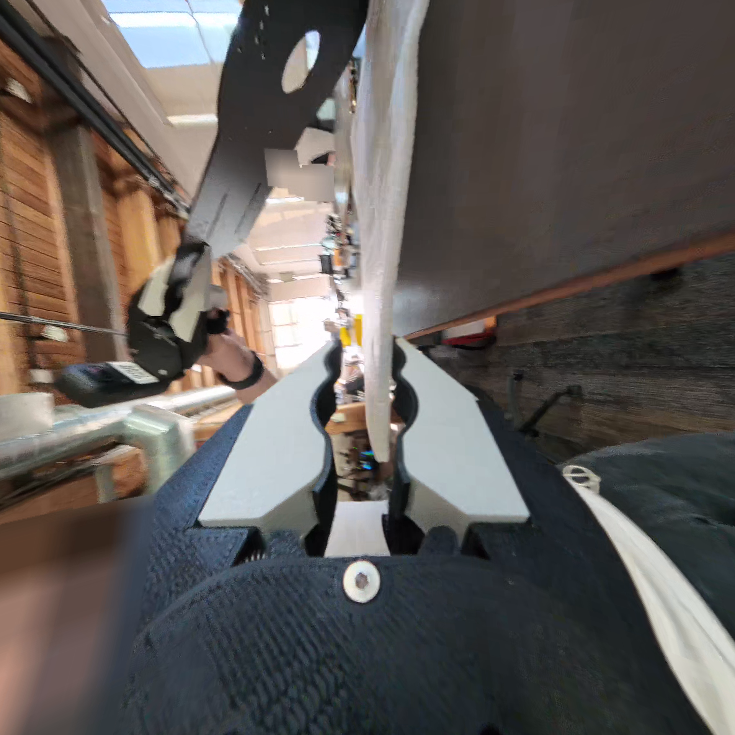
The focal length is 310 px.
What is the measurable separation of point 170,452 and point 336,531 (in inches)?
104.95

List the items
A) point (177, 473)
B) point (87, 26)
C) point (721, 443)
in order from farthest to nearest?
point (87, 26) > point (721, 443) > point (177, 473)

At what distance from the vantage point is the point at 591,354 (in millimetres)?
1327

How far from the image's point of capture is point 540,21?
0.283 feet

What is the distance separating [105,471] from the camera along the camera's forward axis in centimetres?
229.5

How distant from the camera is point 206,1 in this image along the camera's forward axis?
3025 mm

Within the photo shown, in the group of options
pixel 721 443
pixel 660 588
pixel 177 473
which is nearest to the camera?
pixel 177 473

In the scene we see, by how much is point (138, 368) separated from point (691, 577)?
2.066 feet

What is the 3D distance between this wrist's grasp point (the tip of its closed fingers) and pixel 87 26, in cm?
489.9

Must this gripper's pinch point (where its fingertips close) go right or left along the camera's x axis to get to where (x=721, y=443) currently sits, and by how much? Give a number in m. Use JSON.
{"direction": "right", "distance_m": 0.568}

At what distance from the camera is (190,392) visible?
3897 mm

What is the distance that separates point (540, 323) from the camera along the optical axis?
161.3cm

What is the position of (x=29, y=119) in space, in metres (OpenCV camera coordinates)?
(-3.064, -2.245, 2.793)

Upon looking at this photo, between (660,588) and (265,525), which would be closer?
(265,525)

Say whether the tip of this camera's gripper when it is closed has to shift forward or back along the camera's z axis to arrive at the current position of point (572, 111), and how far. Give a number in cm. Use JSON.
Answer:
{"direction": "back", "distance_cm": 7.3}

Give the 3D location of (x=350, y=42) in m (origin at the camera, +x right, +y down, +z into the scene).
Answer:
(-0.013, -0.254, 0.241)

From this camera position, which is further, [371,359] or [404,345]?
[371,359]

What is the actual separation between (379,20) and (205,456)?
287 mm

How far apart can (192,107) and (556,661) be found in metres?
5.749

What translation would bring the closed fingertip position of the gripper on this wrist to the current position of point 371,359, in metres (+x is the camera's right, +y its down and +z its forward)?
(0.003, 0.009, 0.003)

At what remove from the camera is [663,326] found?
103.2cm

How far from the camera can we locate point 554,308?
1.499m

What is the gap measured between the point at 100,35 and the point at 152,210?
1608 millimetres

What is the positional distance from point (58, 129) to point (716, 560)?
4828 millimetres

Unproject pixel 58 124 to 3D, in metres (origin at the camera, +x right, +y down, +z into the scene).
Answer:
(-2.905, -2.279, 2.898)

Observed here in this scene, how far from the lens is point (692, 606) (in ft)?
0.889

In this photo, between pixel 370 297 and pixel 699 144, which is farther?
pixel 370 297
